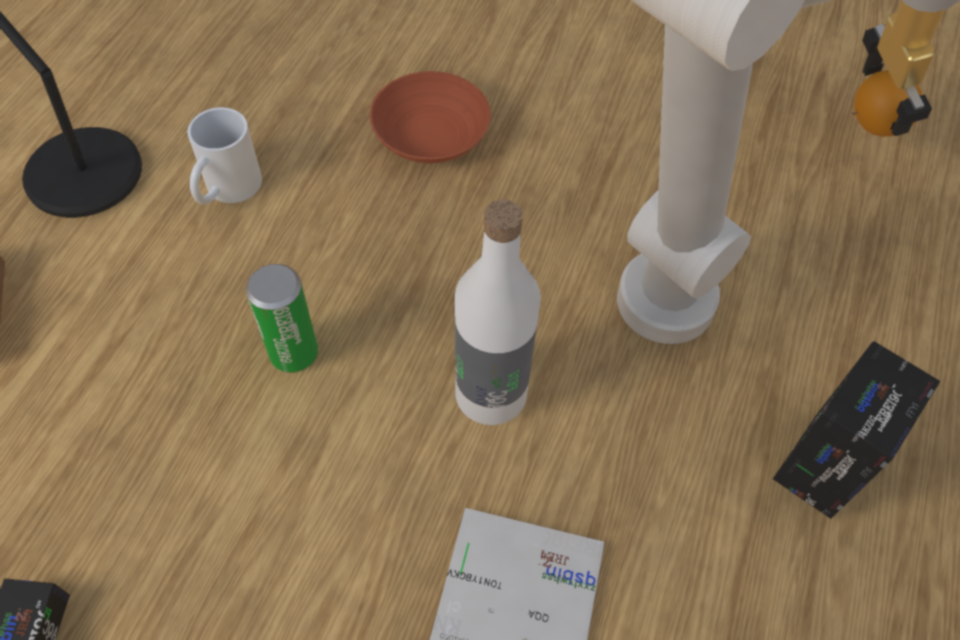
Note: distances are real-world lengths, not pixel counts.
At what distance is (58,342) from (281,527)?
335 millimetres

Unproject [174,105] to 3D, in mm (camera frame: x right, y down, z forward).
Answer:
(-397, -279, 1168)

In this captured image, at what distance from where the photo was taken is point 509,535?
863 millimetres

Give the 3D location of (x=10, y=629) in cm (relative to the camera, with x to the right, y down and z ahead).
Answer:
(-40.7, 26.8, 77.9)

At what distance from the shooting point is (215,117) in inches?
41.31

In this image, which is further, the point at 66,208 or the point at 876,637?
the point at 66,208

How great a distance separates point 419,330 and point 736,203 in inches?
16.71

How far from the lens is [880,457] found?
772mm

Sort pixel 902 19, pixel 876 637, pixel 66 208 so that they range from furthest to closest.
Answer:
pixel 66 208 → pixel 902 19 → pixel 876 637

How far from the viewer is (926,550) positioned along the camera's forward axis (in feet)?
2.87

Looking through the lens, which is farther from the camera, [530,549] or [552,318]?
[552,318]

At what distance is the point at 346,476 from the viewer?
2.961ft

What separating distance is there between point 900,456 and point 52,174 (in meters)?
1.01

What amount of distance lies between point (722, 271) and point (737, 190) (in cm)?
23.7

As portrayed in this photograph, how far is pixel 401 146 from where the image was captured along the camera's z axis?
3.708ft

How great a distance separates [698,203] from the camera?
0.79 m

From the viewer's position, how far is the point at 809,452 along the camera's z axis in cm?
83.6
